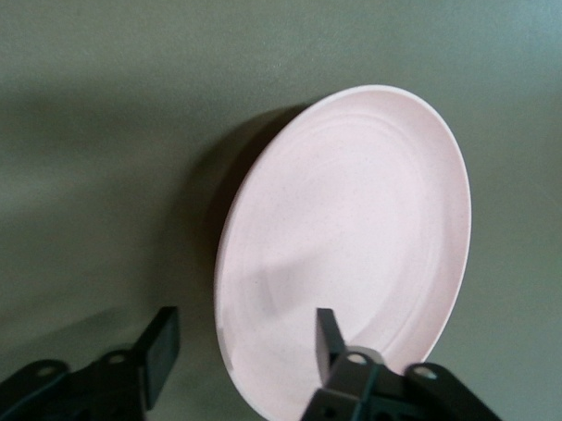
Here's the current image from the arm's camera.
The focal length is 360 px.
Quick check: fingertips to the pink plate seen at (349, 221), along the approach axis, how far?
6.6cm

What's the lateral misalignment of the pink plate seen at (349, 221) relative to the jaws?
6.1cm to the right

